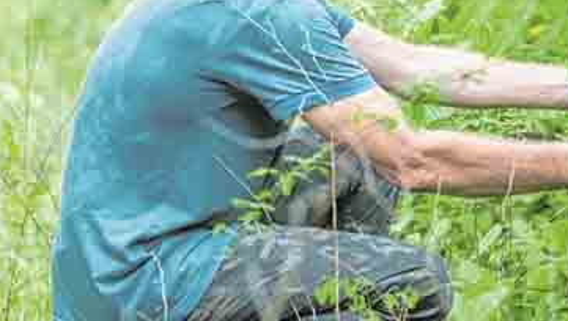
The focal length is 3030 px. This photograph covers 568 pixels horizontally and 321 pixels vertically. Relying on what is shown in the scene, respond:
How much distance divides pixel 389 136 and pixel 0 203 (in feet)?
10.7

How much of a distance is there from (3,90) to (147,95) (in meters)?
6.85

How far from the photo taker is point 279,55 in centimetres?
622

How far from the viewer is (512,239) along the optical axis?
6367 mm

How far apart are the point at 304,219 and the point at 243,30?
3.33 feet

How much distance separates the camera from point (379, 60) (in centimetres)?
791

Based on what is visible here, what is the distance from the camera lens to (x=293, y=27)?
619 cm

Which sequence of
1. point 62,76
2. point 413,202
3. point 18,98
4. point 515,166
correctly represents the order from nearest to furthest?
point 515,166 → point 413,202 → point 18,98 → point 62,76

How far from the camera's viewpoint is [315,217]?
722 centimetres

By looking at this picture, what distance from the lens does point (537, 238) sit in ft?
22.1

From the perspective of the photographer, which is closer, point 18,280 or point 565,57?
point 565,57

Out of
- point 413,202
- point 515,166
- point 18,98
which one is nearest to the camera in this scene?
point 515,166

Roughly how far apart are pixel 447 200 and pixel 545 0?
2.80 meters

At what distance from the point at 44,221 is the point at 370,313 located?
202 inches

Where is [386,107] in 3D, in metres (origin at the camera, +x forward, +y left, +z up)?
(6.14, -0.21, 0.11)

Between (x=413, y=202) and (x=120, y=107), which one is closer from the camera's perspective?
(x=120, y=107)

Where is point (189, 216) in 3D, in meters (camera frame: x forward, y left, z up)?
(6.41, 0.20, -0.12)

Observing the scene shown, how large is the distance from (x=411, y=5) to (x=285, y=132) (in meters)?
2.69

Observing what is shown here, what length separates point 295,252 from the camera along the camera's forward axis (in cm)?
640

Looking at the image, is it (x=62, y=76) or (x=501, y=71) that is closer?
(x=501, y=71)

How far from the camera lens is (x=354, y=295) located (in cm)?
608

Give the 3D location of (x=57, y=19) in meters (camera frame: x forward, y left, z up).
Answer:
(23.04, 1.72, 1.07)

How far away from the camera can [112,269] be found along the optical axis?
251 inches
